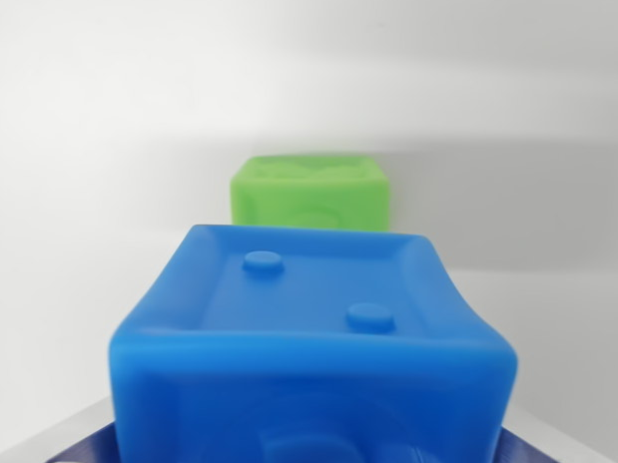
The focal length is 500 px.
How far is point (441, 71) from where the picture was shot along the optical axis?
0.21 metres

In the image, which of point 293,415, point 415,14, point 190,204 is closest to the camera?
point 293,415

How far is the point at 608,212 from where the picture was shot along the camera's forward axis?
0.22 meters

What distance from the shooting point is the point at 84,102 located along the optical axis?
215mm

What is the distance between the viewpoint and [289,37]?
206 mm

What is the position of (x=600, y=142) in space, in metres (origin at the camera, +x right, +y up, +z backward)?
(0.124, 0.038, -0.214)

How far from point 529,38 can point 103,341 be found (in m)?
0.23

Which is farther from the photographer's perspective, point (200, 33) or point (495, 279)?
point (495, 279)

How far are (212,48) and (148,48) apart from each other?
2.6 centimetres

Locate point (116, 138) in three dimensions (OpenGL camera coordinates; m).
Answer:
(-0.082, 0.040, -0.219)

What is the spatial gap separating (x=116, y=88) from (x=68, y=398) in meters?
0.15

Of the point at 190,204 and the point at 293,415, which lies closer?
the point at 293,415

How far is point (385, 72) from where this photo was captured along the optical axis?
20.9 cm

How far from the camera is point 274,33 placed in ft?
0.68

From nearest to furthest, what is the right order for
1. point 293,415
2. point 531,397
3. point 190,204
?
point 293,415 < point 190,204 < point 531,397

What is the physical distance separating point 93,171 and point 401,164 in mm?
134

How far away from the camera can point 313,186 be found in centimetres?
17.2

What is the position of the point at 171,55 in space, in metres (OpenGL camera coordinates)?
(-0.056, 0.072, -0.209)

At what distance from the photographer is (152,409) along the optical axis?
0.07m

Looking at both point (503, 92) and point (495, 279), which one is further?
point (495, 279)

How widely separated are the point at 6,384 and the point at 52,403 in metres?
0.02

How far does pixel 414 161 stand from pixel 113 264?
14.4cm

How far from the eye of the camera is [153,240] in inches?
9.11
